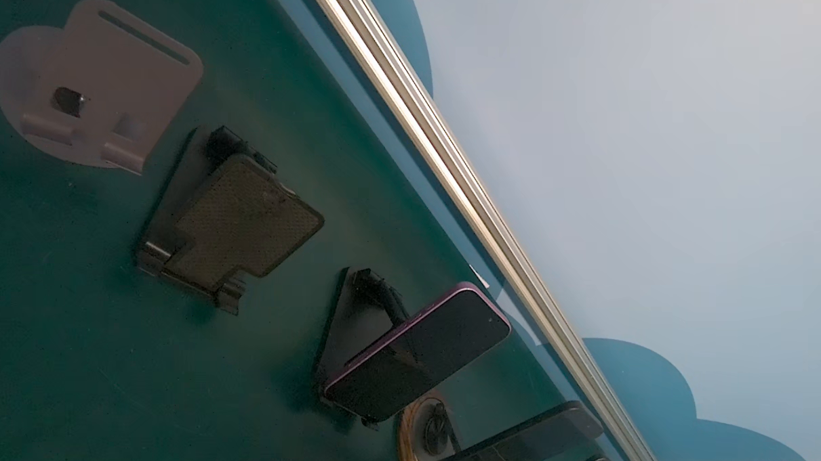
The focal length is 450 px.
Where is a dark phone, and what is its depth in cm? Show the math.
Pixel: (457, 328)
Edges: (343, 406), (492, 304)
Size in the image = sqrt((492 - 343)**2 + (406 - 304)**2) = 181 px
Actual size ~ 14.5 cm
Depth = focal length * actual size / size in the image = 450 * 14.5 / 181 = 36.0 cm
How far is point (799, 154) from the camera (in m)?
0.43
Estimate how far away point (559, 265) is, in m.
0.61
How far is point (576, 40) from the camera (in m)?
0.41
